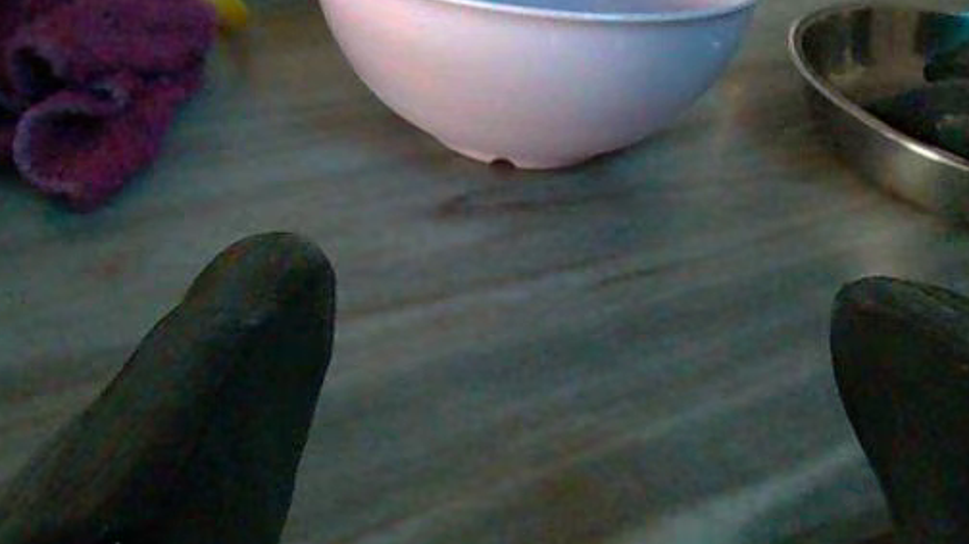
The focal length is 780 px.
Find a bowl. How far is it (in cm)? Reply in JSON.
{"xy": [543, 31], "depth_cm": 18.1}
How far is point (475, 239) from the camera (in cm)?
20.8
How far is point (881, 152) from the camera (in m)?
0.237
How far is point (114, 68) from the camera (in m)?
0.215
